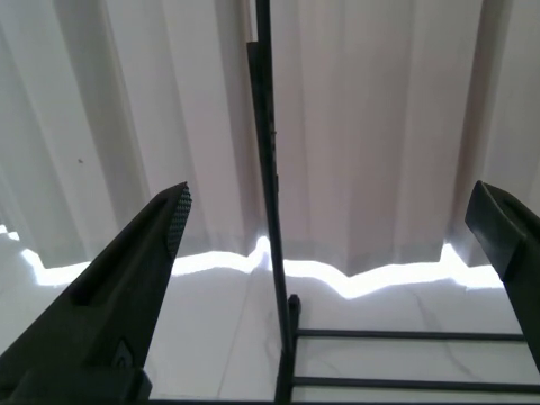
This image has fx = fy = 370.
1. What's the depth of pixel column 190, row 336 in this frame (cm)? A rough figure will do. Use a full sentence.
From where the picture was taken, pixel column 190, row 336 is about 100 cm away.
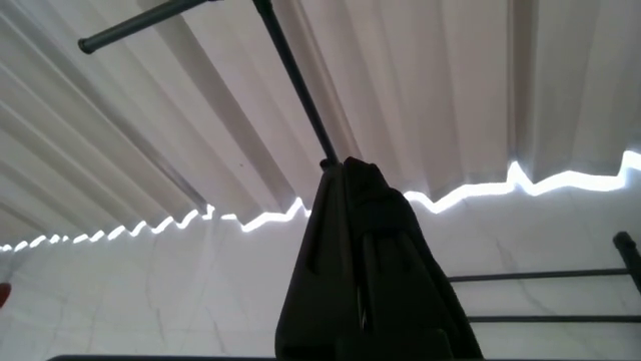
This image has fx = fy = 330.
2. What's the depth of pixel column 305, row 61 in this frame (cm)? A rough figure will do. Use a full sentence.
From where the picture was taken, pixel column 305, row 61 is about 99 cm away.
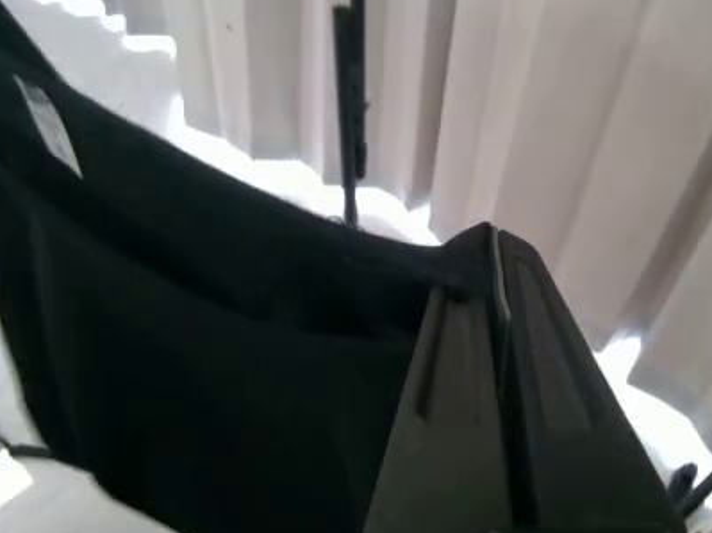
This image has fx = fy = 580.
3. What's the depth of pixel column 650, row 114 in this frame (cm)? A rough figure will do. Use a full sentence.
From where the picture was taken, pixel column 650, row 114 is about 89 cm away.
